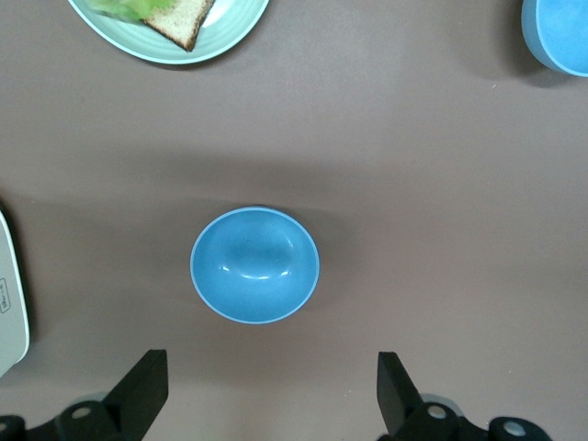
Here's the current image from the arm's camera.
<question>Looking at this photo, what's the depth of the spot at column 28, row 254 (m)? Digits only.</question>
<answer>0.408</answer>
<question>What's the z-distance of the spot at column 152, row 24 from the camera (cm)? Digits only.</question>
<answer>32.3</answer>
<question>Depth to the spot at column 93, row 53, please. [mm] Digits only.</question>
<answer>344</answer>
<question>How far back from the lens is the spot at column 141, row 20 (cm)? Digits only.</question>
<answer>32.5</answer>
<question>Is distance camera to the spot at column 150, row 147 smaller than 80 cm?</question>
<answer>yes</answer>
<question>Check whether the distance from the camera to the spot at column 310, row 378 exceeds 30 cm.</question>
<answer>yes</answer>
